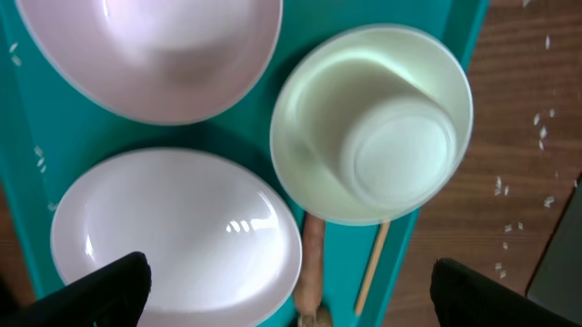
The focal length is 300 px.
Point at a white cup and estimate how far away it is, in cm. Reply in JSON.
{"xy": [378, 132], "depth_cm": 12.7}
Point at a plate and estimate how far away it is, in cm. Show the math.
Pixel: (170, 203)
Edge pixels: (51, 237), (299, 237)
Size in pixels = 299 - 51 = 248 px
Actual size ≈ 18.6 cm
Distance from the camera = focal length * actual size / size in pixels = 300 * 18.6 / 248 = 22.5 cm
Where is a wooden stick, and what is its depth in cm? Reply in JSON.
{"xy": [380, 237], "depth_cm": 25.8}
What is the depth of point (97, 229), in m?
0.23
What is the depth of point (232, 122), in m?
0.21
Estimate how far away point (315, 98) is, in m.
0.16
